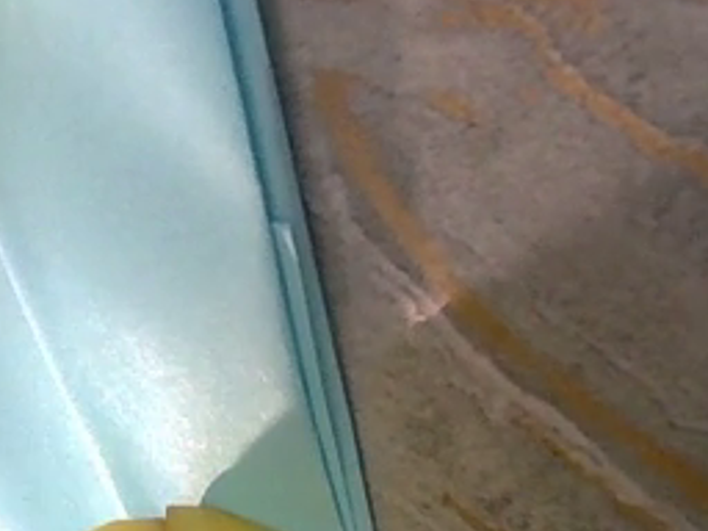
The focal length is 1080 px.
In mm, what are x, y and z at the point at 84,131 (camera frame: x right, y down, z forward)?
(-22, -11, 87)

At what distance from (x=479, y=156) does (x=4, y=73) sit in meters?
0.047

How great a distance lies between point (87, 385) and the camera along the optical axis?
9.9 cm

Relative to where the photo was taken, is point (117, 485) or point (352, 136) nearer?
point (352, 136)

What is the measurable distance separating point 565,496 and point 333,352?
0.018 meters

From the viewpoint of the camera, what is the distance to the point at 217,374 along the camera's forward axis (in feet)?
0.282

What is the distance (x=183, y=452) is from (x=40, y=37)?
37mm

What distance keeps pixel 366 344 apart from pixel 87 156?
0.096 ft

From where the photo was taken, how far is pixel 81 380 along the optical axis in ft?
0.325

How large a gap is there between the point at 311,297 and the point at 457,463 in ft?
0.048

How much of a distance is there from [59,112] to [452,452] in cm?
4.2

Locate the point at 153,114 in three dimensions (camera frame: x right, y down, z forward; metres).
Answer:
(-0.015, -0.011, 0.081)

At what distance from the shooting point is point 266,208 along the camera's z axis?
0.077m

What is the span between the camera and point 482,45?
0.211 feet

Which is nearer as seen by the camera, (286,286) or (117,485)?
(286,286)

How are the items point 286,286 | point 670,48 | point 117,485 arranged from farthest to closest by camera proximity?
point 117,485
point 286,286
point 670,48

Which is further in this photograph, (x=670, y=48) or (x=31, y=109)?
(x=31, y=109)

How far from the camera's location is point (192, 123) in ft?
0.258

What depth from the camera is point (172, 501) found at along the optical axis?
0.315 ft

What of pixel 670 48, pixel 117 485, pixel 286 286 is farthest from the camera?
pixel 117 485

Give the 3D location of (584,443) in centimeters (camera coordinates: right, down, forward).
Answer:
(1.3, 1.0, 6.9)

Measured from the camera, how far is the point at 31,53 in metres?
0.088

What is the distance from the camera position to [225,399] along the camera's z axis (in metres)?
0.087
